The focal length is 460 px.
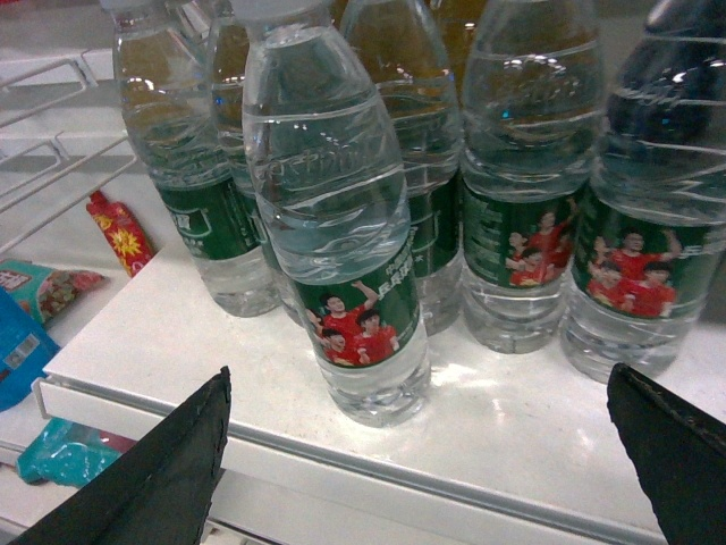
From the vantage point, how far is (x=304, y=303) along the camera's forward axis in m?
0.195

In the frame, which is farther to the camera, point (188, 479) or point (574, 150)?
point (574, 150)

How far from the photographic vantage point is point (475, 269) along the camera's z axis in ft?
0.826

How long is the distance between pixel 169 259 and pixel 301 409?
0.749 ft

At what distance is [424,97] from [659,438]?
16.5 centimetres

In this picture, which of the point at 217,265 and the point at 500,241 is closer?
the point at 500,241

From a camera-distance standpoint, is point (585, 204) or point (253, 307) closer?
point (585, 204)

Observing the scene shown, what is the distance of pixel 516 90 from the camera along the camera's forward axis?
18.5cm

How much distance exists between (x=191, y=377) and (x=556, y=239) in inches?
9.82

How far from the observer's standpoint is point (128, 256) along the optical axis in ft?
2.502

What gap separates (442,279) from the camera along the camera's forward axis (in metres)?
0.272

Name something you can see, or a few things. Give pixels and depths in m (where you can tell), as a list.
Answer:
- water [342, 227]
- shelf [545, 436]: 0.245 m

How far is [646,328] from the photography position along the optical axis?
8.64 inches

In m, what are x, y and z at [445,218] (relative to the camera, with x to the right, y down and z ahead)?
(0.040, -0.034, 0.242)

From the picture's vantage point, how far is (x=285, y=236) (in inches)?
6.78

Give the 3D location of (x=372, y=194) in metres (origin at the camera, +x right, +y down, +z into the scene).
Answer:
(0.001, -0.033, 0.167)

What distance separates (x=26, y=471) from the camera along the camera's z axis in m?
0.546

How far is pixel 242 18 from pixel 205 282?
0.220 m
